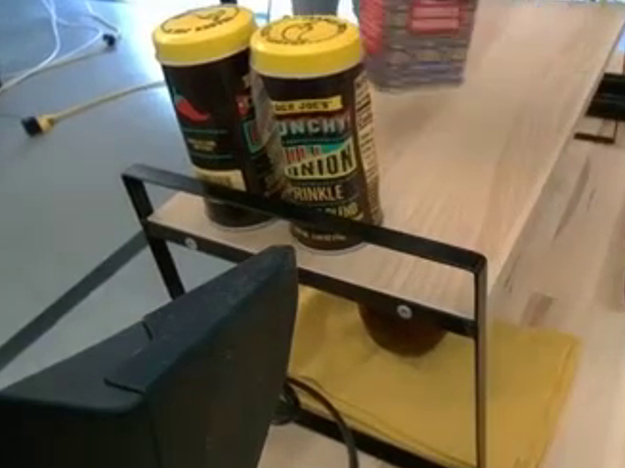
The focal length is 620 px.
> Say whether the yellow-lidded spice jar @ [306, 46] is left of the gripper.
yes
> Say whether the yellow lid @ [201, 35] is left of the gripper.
yes
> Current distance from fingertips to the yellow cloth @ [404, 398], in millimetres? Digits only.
318
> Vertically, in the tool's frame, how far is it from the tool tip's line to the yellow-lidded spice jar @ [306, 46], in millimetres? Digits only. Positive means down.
-18
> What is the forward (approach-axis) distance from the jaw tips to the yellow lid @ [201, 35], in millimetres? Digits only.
182
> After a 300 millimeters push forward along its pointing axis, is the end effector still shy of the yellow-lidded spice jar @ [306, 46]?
no
